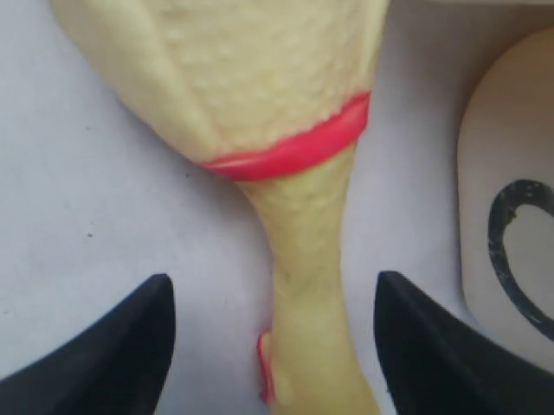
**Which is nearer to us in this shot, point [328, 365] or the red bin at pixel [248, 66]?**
not in view

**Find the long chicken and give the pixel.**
[286, 104]

